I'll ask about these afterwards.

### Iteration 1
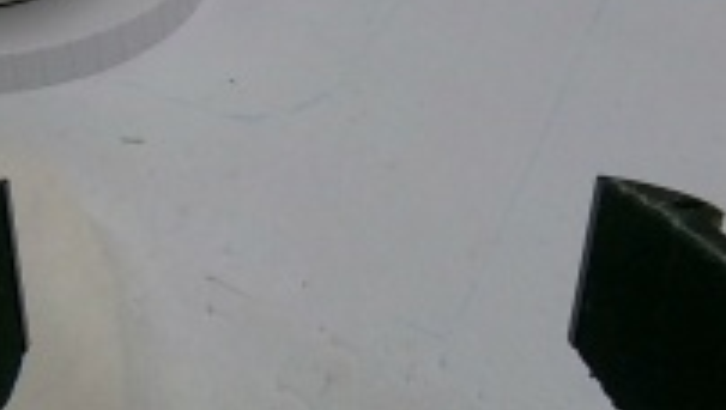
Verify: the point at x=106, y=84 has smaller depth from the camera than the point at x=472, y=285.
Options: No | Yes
No

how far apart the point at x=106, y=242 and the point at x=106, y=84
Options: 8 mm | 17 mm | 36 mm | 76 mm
76 mm

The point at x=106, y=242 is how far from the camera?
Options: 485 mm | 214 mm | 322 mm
214 mm

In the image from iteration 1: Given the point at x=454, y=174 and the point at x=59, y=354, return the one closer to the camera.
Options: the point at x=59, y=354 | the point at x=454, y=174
the point at x=59, y=354


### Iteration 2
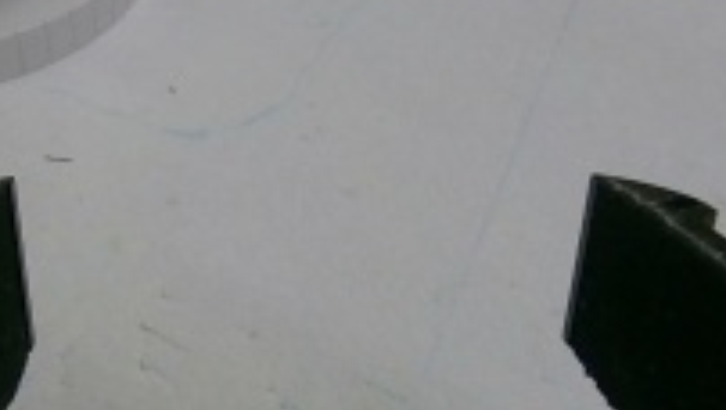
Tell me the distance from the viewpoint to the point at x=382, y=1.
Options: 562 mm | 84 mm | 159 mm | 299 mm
299 mm

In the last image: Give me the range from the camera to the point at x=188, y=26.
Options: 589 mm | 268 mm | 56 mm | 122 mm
268 mm

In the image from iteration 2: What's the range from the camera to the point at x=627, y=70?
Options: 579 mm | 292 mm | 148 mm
292 mm

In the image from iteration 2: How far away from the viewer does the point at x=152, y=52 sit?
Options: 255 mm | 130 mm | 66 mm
255 mm

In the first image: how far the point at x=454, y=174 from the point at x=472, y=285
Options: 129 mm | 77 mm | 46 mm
46 mm

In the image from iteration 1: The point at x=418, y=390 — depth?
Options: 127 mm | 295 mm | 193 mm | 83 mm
193 mm

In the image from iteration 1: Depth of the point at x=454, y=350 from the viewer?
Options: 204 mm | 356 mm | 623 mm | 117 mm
204 mm

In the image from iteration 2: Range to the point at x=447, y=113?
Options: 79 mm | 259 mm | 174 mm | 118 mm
259 mm

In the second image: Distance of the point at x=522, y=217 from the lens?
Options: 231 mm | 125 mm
231 mm

